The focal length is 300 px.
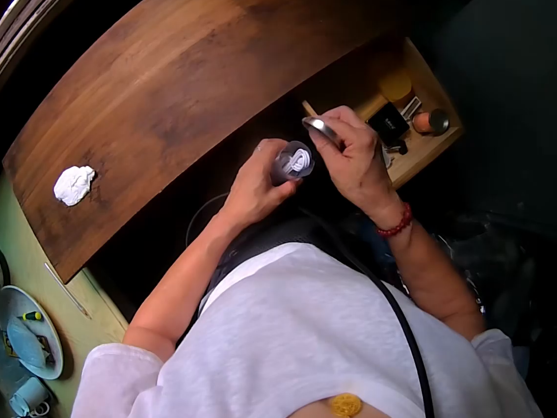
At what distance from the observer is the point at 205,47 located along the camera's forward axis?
0.453m

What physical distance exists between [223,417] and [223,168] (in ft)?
1.819

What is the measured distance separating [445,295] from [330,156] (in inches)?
8.42

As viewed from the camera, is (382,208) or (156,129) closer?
(382,208)

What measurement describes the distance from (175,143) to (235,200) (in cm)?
17.2

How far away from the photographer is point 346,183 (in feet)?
0.996

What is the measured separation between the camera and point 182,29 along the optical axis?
17.74 inches

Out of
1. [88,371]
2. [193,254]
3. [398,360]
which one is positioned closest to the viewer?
[398,360]

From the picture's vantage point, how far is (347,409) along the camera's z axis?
6.49 inches

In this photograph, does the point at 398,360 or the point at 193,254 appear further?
the point at 193,254

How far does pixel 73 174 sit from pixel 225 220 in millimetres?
348

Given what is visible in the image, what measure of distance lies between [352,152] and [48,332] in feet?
2.964

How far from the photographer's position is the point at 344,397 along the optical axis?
6.88 inches

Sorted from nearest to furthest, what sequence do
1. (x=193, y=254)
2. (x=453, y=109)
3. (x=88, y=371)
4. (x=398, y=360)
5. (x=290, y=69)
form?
1. (x=398, y=360)
2. (x=88, y=371)
3. (x=193, y=254)
4. (x=290, y=69)
5. (x=453, y=109)

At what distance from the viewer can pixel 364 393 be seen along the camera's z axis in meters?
0.176

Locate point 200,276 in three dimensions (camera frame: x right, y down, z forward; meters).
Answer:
(-0.099, 0.085, 0.367)

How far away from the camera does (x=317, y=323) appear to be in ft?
0.706

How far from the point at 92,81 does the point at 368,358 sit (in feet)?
2.000

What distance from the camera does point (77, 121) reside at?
18.56 inches

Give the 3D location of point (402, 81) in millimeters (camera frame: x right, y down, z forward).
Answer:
(263, -269, 561)

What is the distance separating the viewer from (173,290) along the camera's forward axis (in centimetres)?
35.9

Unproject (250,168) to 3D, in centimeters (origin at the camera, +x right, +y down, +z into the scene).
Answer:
(-3.6, -5.3, 38.9)
